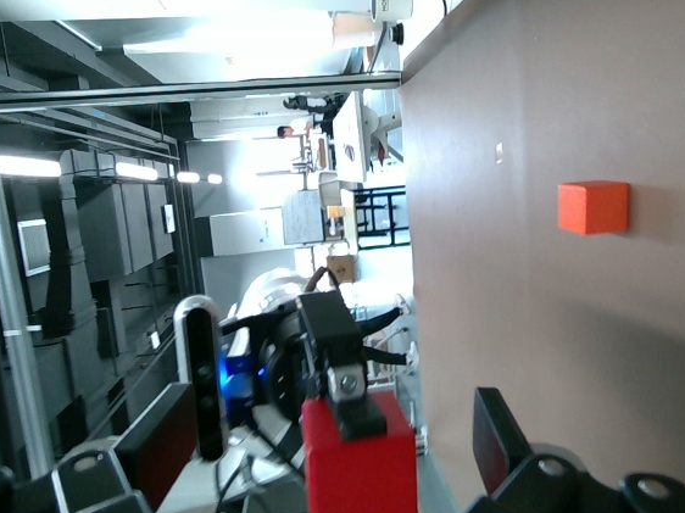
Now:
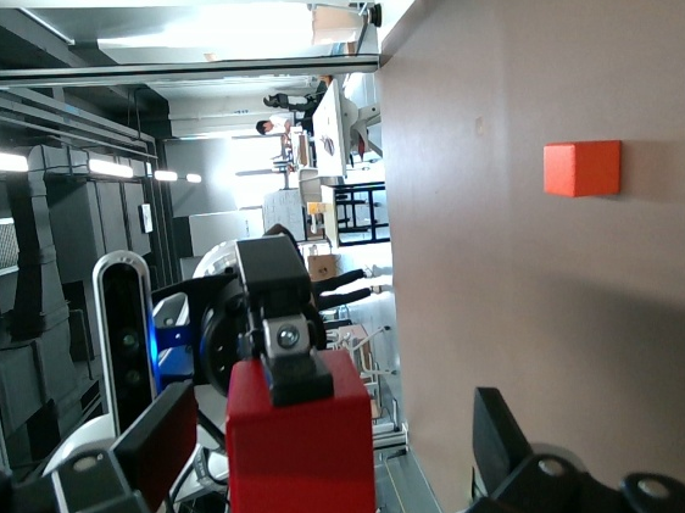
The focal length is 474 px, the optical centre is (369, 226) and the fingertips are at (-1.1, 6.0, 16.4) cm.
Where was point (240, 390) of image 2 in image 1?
[313, 426]
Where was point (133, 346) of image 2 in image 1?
[207, 376]
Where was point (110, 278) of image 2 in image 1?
[191, 321]
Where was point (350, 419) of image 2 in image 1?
[399, 452]
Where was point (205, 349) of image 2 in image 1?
[267, 378]
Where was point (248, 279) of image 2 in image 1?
[314, 334]
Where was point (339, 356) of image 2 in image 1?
[387, 397]
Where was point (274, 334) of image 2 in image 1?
[338, 381]
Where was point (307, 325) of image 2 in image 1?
[362, 373]
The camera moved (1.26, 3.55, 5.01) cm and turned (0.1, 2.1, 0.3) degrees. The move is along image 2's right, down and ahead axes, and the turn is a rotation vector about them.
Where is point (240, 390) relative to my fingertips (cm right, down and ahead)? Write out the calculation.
In image 1: (313, 426)
Lens distortion: small
With the camera's turn undone = (313, 426) rotated by (-0.1, -2.1, -0.3) degrees = (296, 428)
Disparity in x = 296 - 240 = 56 px
Pixels from centre = 296 - 369 = -73 px
Depth = (focal length · move right - pixels from centre · move ahead) / disparity = (474 · 1.26 - (-73) · 5.01) / 56 = (597.24 - (-365.73)) / 56 = 962.97 / 56 = 17.2 cm
Right of the camera = (x - centre x) · depth / focal length = (240 - 369) · 17.2 / 474 = -4.7 cm
Down from the camera = (y - centre y) · depth / focal length = (390 - 226) · 17.2 / 474 = 6.0 cm
Offset = (right, down, depth) - fingertips = (-4.7, 6.0, 17.2) - (-1.1, 6.0, 16.4) = (-3.6, 0.0, 0.8) cm
Between the fingers? maybe
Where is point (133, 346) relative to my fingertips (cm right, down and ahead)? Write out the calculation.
In image 1: (207, 376)
Lens distortion: small
With the camera's turn undone = (207, 376) rotated by (-0.1, -2.1, -0.3) degrees = (188, 380)
Disparity in x = 188 - 133 = 55 px
Pixels from centre = 188 - 369 = -181 px
Depth = (focal length · move right - pixels from centre · move ahead) / disparity = (474 · 1.26 - (-181) · 5.01) / 55 = (597.24 - (-906.81)) / 55 = 1504.05 / 55 = 27.3 cm
Right of the camera ≈ -13.8 cm
Down from the camera ≈ 7.0 cm
Offset = (right, down, depth) - fingertips = (-13.8, 7.0, 27.3) - (-1.1, 6.0, 16.4) = (-12.7, 1.0, 10.9) cm
Between the fingers? no
